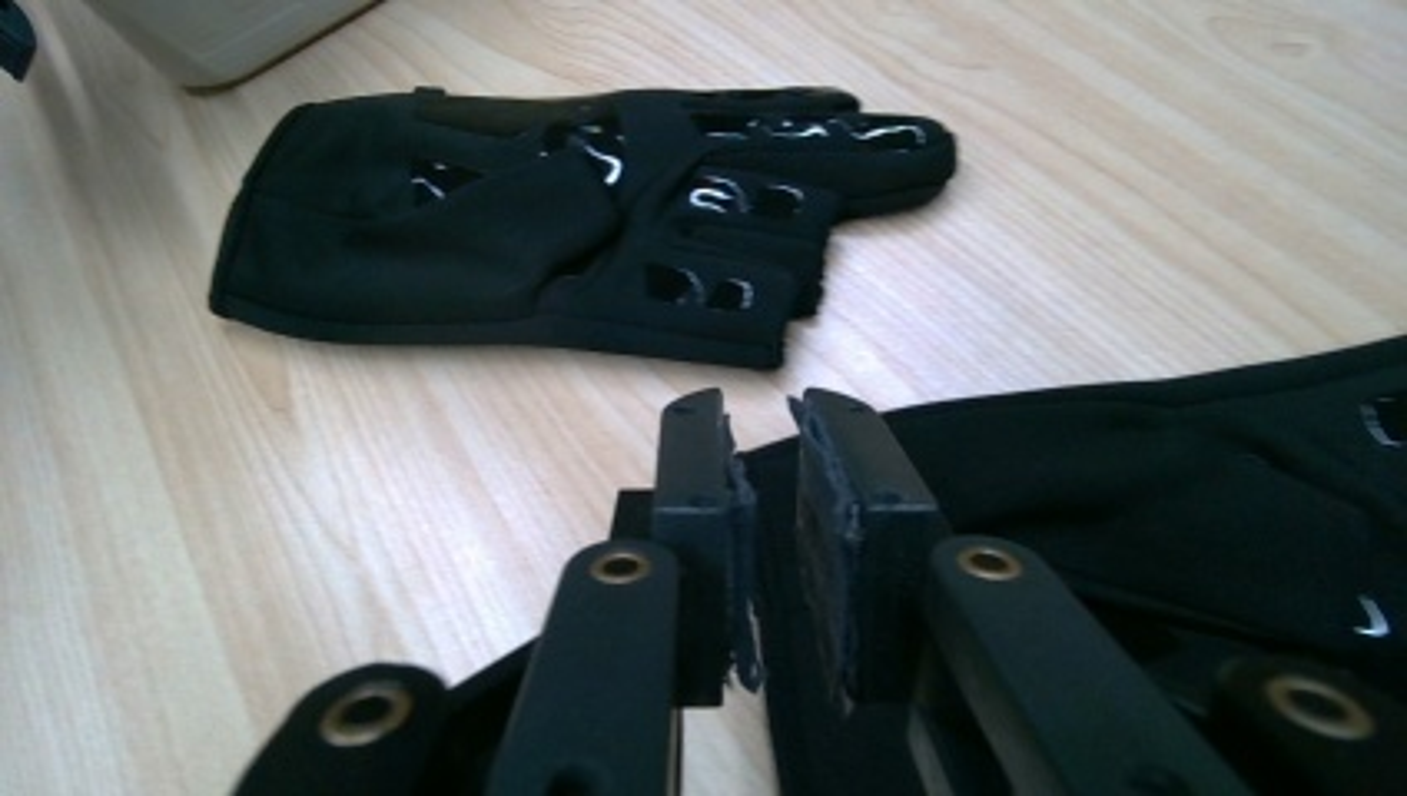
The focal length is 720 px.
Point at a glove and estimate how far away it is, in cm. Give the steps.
Location: (608, 223)
Edge pixels: (227, 228), (831, 228)
Size in the image = 831 - 227 = 604 px
Real size ~ 18.1 cm
Depth = focal length * real size / size in the image = 720 * 18.1 / 604 = 21.6 cm
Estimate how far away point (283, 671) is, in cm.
17.3
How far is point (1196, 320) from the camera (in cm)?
18.1
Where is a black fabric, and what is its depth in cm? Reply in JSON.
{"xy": [1202, 489], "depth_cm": 15.7}
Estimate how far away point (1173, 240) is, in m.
0.191
